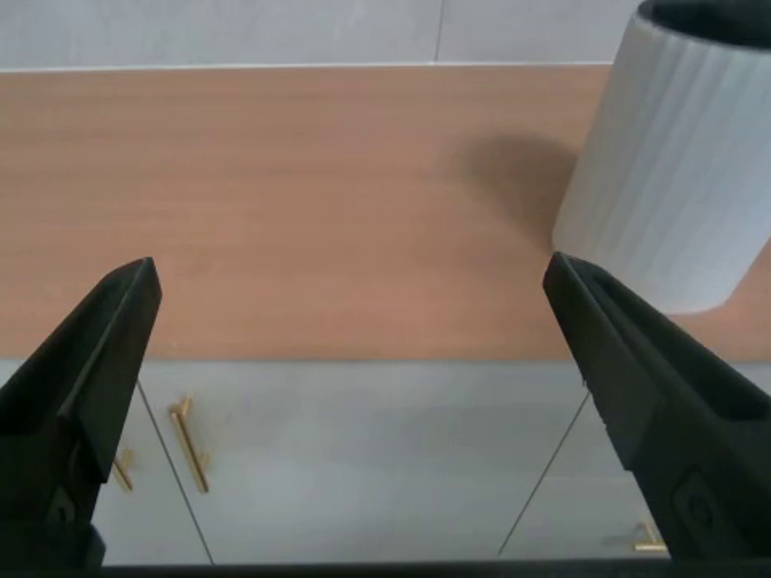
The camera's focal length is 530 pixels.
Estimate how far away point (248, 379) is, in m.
0.426
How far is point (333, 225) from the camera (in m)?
0.521
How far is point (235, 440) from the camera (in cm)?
51.7
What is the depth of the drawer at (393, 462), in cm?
56.4
